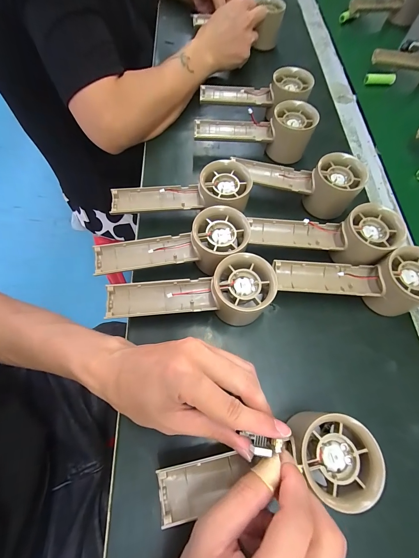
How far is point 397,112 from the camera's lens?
1.722 ft

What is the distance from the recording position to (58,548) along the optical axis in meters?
0.317

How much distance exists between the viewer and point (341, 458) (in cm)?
19.0

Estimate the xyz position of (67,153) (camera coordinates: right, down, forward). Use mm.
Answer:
(-291, -257, 533)

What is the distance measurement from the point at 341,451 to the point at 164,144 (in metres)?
0.411

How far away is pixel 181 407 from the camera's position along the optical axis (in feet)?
0.600

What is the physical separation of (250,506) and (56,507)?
1.084ft

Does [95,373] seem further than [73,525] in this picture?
No

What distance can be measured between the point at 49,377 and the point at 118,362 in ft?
0.822

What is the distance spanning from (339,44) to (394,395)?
77.5 centimetres

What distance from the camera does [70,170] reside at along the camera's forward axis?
0.575m

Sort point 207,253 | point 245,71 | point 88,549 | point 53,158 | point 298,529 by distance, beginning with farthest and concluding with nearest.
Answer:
point 53,158, point 245,71, point 88,549, point 207,253, point 298,529

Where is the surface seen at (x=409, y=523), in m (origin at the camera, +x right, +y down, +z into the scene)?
(0.161, 0.196, 0.209)

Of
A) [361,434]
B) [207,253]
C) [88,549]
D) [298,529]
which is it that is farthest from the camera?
[88,549]

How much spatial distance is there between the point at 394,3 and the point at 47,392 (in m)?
0.983

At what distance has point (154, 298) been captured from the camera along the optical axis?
0.256 metres

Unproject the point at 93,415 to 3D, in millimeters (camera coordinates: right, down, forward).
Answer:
(-170, 201, 383)

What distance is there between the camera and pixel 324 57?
49.0 cm

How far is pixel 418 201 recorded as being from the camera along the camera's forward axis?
404 millimetres

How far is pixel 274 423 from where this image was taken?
17.5 centimetres

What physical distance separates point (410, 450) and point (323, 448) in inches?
4.11

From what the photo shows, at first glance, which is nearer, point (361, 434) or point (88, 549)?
point (361, 434)

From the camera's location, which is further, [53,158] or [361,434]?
[53,158]
